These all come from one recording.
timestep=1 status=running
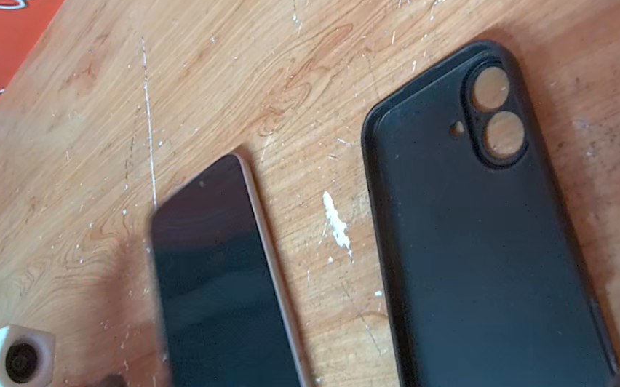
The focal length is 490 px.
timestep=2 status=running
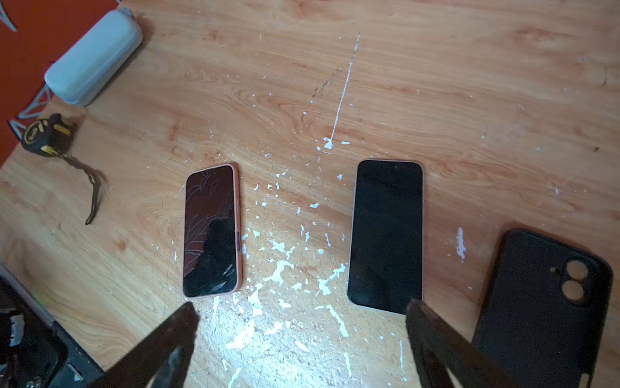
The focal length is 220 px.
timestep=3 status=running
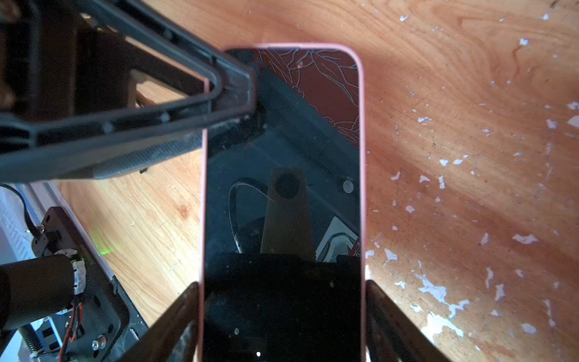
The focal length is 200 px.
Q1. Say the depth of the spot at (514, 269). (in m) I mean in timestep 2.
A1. Approximately 0.200 m

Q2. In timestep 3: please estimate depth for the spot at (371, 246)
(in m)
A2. Approximately 0.155 m

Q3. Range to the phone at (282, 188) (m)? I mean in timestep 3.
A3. Approximately 0.095 m

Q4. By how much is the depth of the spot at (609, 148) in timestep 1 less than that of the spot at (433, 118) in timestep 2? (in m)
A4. 0.122 m

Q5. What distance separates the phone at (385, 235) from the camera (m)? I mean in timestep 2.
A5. Approximately 0.227 m

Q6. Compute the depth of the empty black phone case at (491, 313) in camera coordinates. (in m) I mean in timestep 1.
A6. Approximately 0.161 m

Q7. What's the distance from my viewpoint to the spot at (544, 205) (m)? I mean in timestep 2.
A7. Approximately 0.213 m

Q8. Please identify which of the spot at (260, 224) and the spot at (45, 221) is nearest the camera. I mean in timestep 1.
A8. The spot at (260, 224)

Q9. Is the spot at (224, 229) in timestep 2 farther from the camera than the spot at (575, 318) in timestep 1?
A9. Yes

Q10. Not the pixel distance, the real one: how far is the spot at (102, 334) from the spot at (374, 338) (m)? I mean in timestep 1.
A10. Approximately 0.262 m

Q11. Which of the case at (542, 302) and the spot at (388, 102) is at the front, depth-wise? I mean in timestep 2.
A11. The case at (542, 302)

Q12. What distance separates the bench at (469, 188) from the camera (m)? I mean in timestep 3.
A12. Approximately 0.140 m

